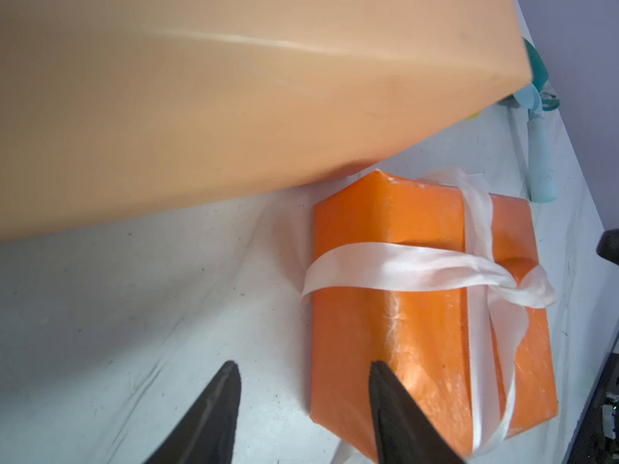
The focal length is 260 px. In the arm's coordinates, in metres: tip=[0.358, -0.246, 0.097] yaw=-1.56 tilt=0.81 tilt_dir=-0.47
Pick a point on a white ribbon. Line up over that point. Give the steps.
White ribbon: pixel (370, 265)
Where the gripper would land: (255, 342)
Gap right in the picture ≈ 0.033 m
Gap up in the picture ≈ 0.040 m
Picture right, in the arm's axes = (cos(yaw), sin(yaw)) = (cos(-1.56), sin(-1.56)) = (0.011, -1.000)
Picture up, in the arm's axes = (-sin(yaw), cos(yaw)) = (1.000, 0.011)
Move = gap right × picture right + gap up × picture up = 0.033 × (0.011, -1.000) + 0.040 × (1.000, 0.011) = (0.040, -0.033) m
New position = tip + move = (0.358, -0.246) + (0.040, -0.033) = (0.398, -0.279) m
Length of the move = √(0.040² + (-0.033)²) = 0.052 m
Already lined up (within 0.02 m)? 0.052 ≥ 0.02, so no
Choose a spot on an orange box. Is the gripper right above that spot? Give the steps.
Orange box: pixel (393, 210)
Where the gripper would land: (255, 342)
Gap right in the picture ≈ 0.044 m
Gap up in the picture ≈ 0.064 m
Picture right, in the arm's axes = (cos(yaw), sin(yaw)) = (cos(-1.56), sin(-1.56)) = (0.011, -1.000)
Picture up, in the arm's axes = (-sin(yaw), cos(yaw)) = (1.000, 0.011)
Move = gap right × picture right + gap up × picture up = 0.044 × (0.011, -1.000) + 0.064 × (1.000, 0.011) = (0.064, -0.043) m
New position = tip + move = (0.358, -0.246) + (0.064, -0.043) = (0.422, -0.289) m
Length of the move = √(0.064² + (-0.043)²) = 0.077 m
Lined up (within 0.02 m)? 0.077 ≥ 0.02, so no
